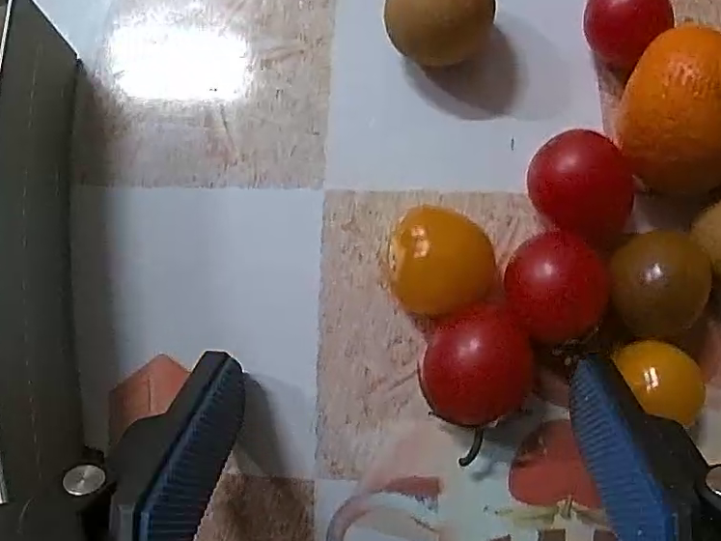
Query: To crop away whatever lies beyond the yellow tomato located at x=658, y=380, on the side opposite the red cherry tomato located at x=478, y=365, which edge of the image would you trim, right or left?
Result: Right
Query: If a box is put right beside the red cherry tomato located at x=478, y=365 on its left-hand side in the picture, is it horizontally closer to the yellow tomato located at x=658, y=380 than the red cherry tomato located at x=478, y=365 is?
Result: No
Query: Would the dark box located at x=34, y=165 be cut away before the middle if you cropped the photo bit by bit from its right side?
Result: No
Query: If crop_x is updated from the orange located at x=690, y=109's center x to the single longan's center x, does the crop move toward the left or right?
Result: Left
